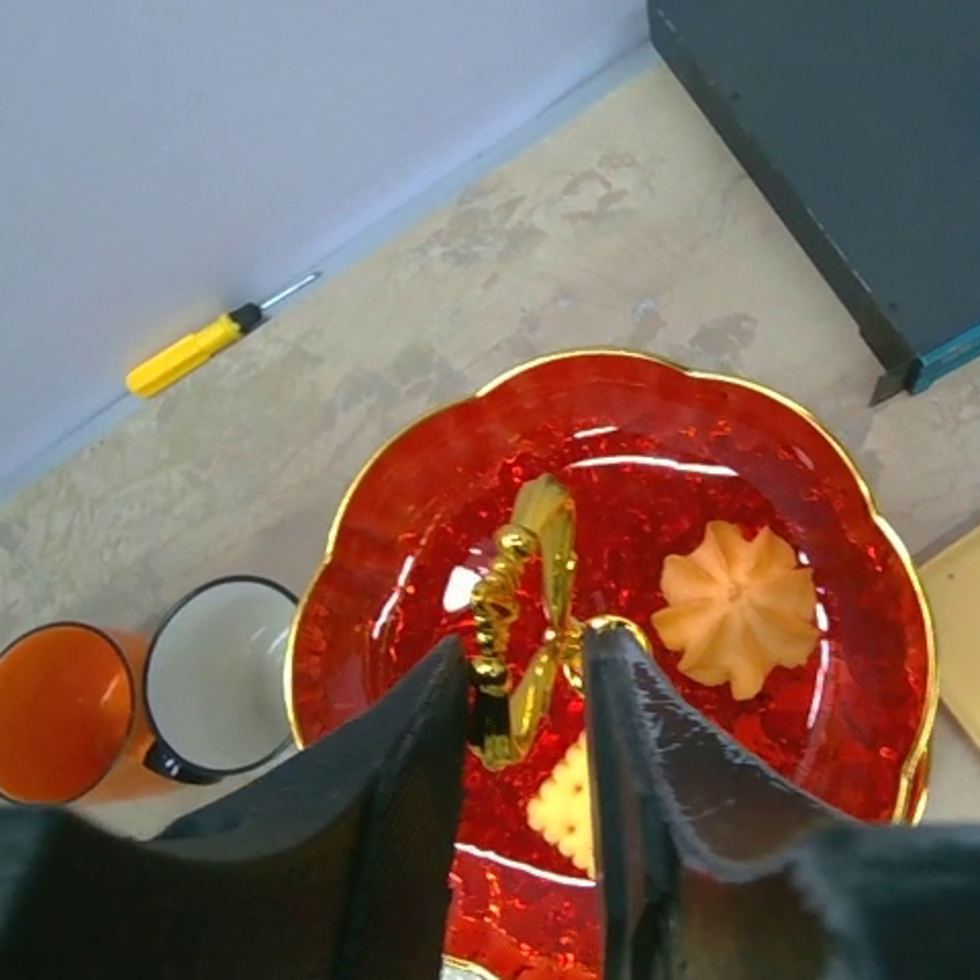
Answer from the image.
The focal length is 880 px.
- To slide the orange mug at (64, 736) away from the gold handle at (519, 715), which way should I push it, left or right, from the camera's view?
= left
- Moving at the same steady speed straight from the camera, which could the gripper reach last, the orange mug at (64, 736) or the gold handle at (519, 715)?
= the orange mug
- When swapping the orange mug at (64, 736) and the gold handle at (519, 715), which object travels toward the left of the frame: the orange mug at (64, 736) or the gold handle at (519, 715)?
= the gold handle
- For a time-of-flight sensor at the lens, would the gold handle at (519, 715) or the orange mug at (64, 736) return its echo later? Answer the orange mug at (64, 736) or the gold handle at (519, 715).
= the orange mug
